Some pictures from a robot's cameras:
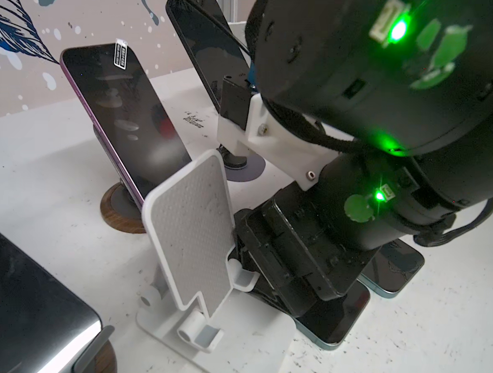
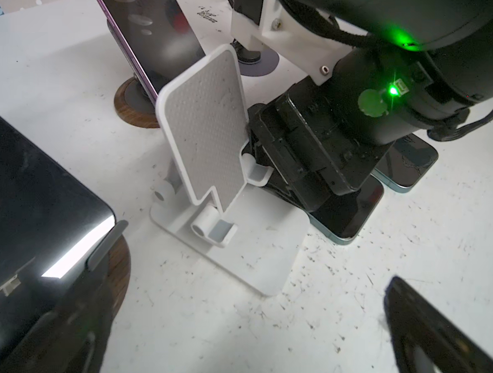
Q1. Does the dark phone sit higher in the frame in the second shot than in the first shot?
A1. yes

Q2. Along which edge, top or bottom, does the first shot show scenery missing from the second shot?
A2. top

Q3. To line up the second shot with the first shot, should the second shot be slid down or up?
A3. down

